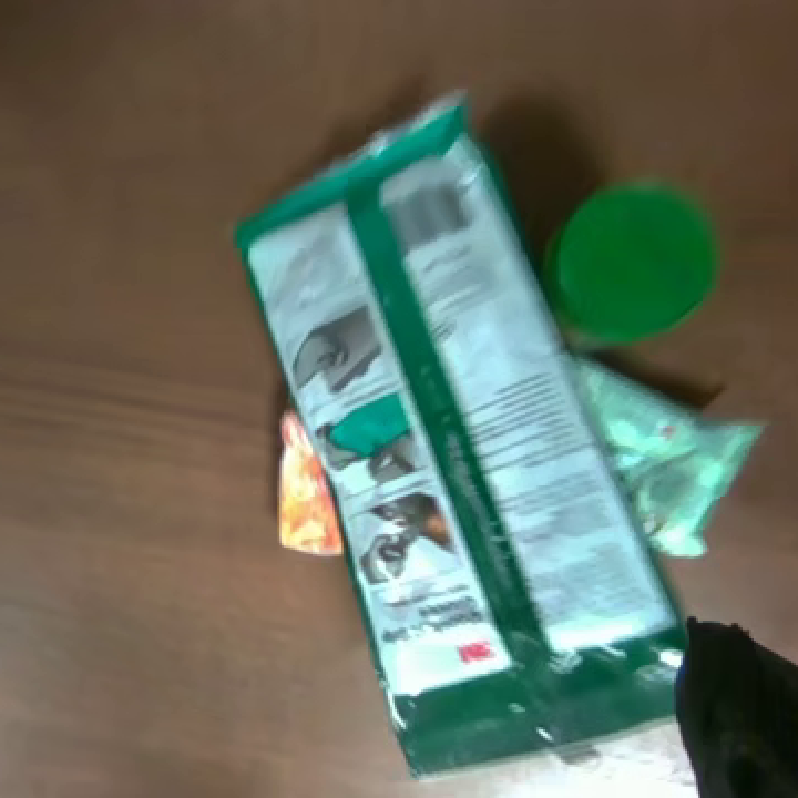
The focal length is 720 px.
the round green lid left-right relation to gripper	Right.
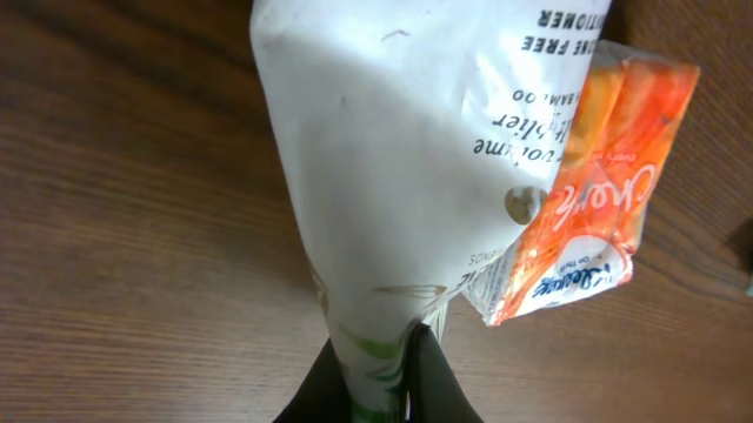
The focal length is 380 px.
the orange-and-white tissue pack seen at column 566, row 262 left-right relation to gripper	Right.
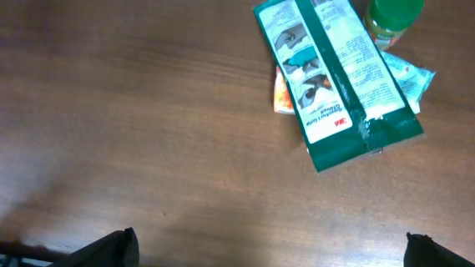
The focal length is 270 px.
the round green lid left-right relation to gripper	Right.
